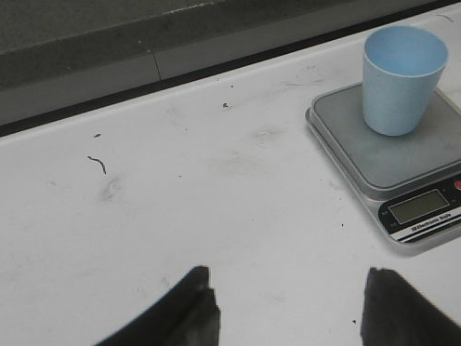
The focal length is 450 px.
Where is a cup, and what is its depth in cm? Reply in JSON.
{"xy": [404, 58], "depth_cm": 44.1}
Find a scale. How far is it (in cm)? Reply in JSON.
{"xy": [429, 183], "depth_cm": 43.8}
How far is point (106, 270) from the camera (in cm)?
40.6
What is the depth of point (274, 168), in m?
0.480
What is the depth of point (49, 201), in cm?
45.4
